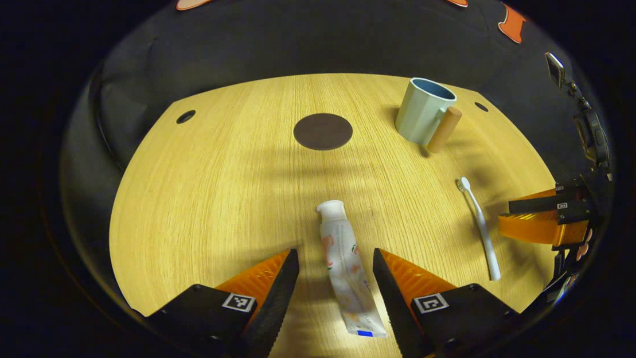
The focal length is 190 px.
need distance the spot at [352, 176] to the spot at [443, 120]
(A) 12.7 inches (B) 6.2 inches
B
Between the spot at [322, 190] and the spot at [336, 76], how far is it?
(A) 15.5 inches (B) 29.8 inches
A
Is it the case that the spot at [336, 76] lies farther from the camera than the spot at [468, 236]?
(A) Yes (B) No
A
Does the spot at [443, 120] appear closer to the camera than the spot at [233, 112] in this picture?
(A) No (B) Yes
B
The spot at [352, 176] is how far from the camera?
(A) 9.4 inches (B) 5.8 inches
A
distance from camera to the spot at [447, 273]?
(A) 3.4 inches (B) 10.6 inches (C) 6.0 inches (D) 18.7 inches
C
